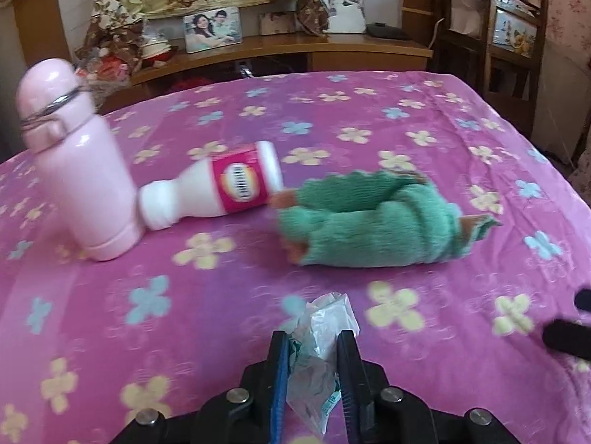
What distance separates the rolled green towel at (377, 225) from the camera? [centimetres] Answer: 16.4
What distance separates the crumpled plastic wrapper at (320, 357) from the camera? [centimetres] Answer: 11.1
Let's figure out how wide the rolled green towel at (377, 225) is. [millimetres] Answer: 60
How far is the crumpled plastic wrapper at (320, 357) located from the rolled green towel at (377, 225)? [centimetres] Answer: 8.6
